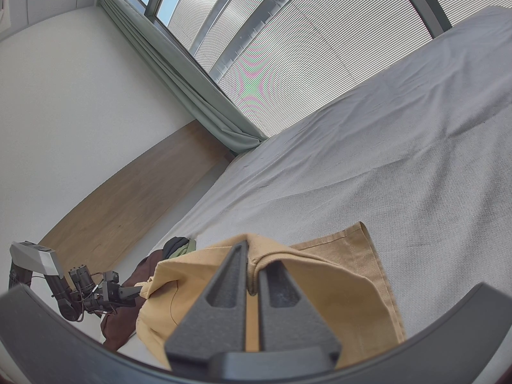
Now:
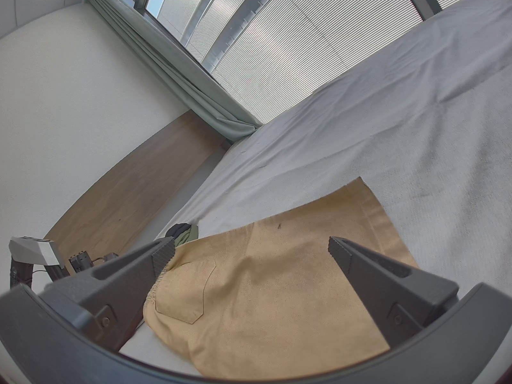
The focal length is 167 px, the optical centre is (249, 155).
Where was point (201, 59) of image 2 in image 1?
[209, 68]
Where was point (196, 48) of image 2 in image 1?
[205, 56]
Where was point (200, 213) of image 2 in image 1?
[198, 228]
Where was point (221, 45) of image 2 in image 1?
[230, 53]
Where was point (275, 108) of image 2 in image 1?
[280, 121]
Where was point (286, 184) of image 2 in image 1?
[285, 211]
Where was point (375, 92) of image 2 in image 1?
[382, 116]
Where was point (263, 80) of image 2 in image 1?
[269, 94]
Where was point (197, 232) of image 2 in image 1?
[194, 248]
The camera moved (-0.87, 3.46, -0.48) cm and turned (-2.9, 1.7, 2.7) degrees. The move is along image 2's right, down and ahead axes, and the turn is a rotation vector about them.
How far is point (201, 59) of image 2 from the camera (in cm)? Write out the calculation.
In image 1: (209, 68)
Lens distortion: too large to triangulate
Depth by eye: about 116.9 cm
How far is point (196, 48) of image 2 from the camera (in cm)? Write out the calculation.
In image 1: (205, 56)
Lens distortion: too large to triangulate
Depth by eye: about 113.8 cm
